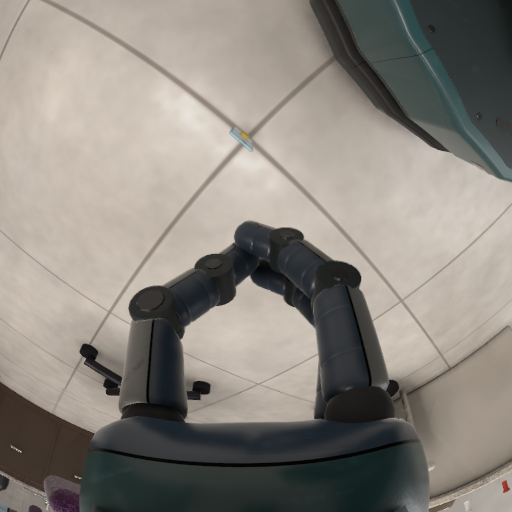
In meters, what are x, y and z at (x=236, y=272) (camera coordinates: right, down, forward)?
(-0.008, 0.007, 0.100)

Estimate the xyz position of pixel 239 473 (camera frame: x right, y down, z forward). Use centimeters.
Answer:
(-0.2, 3.1, 2.7)

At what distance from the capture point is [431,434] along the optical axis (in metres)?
0.85

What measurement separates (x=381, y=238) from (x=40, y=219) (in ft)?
2.67

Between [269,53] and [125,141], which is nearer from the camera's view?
[269,53]

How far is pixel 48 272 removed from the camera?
55.3cm

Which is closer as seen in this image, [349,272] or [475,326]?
[349,272]

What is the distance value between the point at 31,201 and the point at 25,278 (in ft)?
1.02

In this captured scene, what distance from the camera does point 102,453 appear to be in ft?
0.10

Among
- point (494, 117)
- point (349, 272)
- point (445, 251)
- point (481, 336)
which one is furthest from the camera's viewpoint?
point (481, 336)

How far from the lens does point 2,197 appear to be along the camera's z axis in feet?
1.34

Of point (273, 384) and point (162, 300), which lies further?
point (273, 384)

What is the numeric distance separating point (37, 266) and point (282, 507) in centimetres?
81.9

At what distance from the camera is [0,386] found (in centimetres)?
130.4

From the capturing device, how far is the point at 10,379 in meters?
1.20

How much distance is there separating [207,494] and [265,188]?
456 millimetres

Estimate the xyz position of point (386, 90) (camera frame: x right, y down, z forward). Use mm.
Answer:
(175, -222, 257)

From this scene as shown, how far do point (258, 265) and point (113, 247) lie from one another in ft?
1.69

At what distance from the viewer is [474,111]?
149 millimetres

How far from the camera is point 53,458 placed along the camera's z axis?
1.27m

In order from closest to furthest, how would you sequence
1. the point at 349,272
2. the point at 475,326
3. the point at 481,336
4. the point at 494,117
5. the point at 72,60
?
the point at 349,272, the point at 494,117, the point at 72,60, the point at 475,326, the point at 481,336

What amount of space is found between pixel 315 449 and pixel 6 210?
797mm

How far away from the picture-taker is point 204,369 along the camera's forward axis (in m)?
0.81
